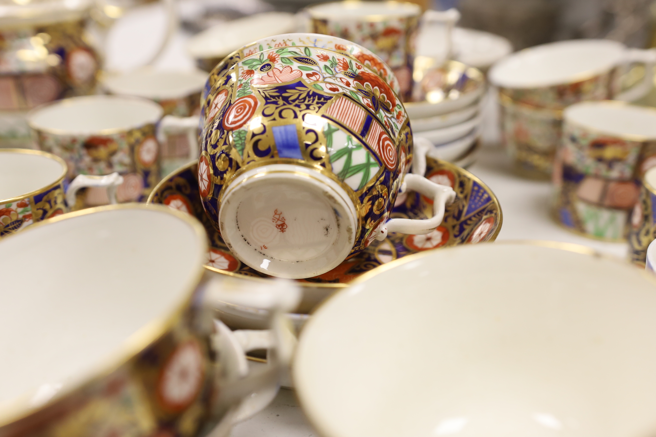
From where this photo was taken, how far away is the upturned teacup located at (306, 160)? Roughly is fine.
about 0.28 m

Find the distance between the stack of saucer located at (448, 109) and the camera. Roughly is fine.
about 0.39 m

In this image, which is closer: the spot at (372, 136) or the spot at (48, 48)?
the spot at (372, 136)

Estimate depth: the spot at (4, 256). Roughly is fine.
about 0.26 m

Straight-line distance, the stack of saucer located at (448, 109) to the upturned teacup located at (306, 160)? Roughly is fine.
about 0.14 m

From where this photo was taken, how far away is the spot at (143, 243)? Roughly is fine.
about 0.27 m

